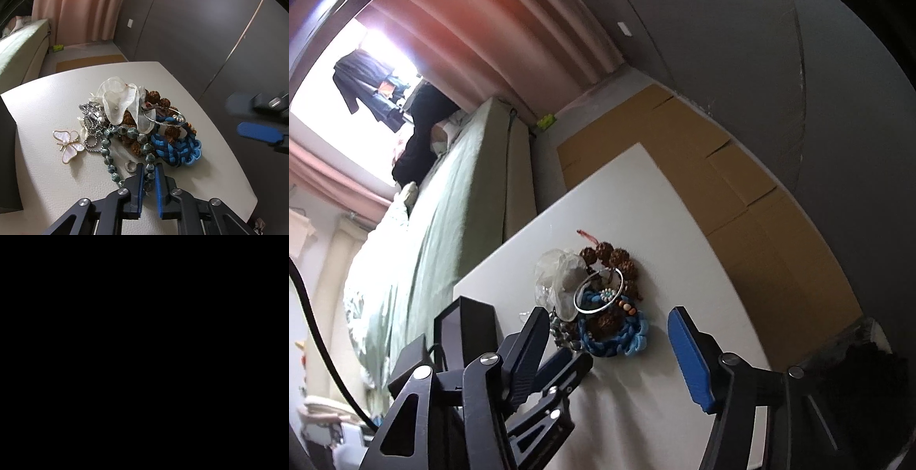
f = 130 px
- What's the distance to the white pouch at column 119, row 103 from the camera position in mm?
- approximately 127 mm
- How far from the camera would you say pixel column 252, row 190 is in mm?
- approximately 130 mm
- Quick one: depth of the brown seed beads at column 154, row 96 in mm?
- approximately 172 mm
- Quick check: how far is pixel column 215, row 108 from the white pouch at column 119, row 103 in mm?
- approximately 531 mm
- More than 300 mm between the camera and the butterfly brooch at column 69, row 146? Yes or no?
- no
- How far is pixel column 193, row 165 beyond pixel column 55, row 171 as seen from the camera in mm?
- approximately 44 mm
